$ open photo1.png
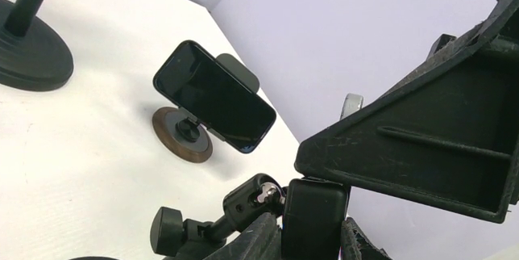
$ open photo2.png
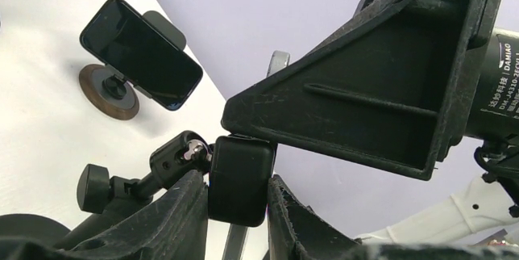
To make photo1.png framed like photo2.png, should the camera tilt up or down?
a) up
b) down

b

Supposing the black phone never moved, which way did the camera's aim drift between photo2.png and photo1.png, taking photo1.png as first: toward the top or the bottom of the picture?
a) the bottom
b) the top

a

